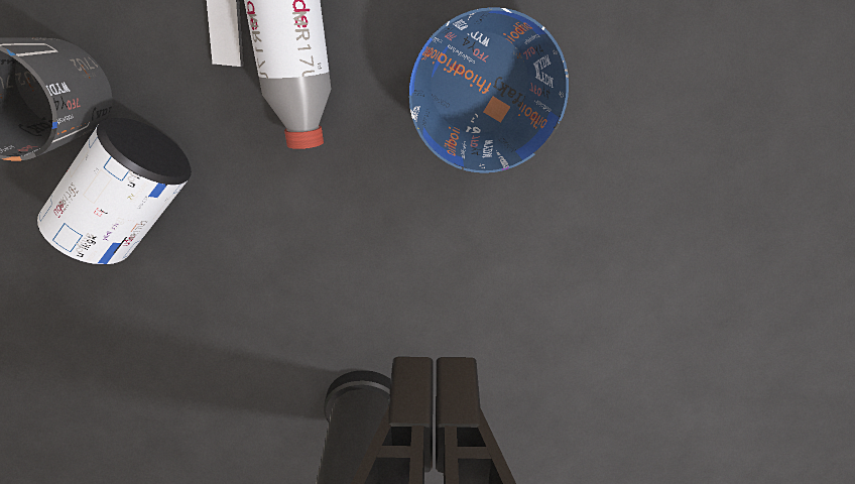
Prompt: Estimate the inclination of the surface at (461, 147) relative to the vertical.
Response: 19 degrees

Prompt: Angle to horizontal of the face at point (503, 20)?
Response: 73 degrees

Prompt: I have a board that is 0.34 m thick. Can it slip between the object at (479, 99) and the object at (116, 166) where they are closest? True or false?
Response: False

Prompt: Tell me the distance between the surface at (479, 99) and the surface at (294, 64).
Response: 0.16 m

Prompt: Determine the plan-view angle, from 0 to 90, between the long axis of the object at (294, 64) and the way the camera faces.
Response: 0 degrees

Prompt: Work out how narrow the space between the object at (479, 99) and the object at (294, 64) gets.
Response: 0.07 m

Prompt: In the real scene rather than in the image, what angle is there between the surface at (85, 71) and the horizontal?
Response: 87 degrees

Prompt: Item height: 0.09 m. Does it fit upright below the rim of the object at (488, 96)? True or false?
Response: False

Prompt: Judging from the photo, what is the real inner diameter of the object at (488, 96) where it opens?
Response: 0.11 m

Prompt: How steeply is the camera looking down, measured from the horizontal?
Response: 64 degrees

